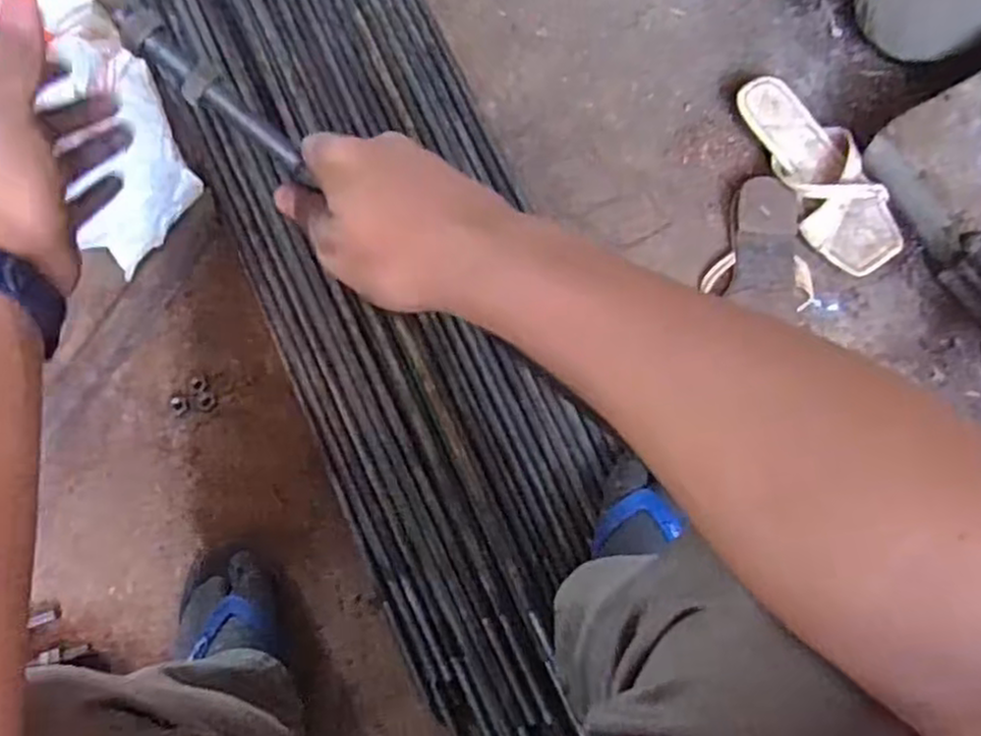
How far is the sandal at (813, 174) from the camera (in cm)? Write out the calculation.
Endpoints: (767, 75), (869, 275)
True size ≈ 24.2 cm
Size in pixels = √((869 − 767)² + (275 − 75)²) = 225 px
Focal length ≈ 730 px
Distance from the camera = focal length × true size ÷ size in pixels = 730 × 24.2 ÷ 225 = 78.5 cm
